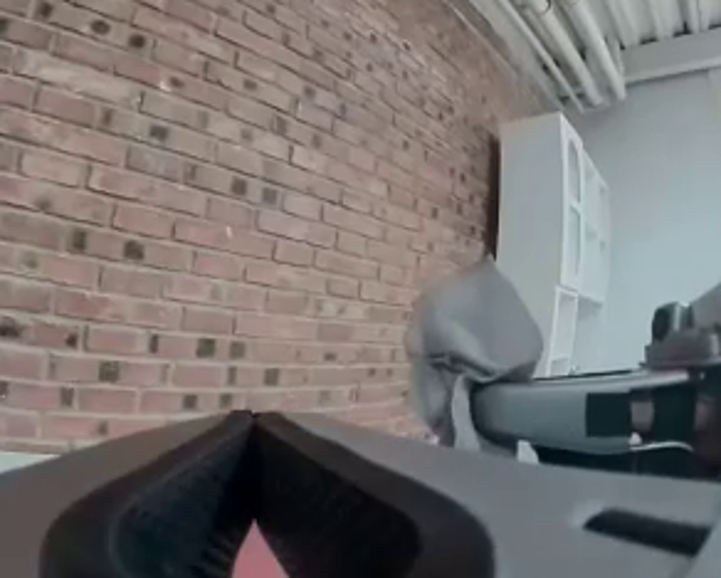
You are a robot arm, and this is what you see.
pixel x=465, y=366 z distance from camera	204 millimetres
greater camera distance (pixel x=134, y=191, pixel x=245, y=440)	pixel x=134, y=191
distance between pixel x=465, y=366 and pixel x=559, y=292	1363 millimetres
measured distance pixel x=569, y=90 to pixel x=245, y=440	2895 millimetres
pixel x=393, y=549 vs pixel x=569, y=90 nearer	pixel x=393, y=549
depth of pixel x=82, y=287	531 millimetres
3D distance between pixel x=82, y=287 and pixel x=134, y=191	204 millimetres
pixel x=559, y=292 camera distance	1385 millimetres
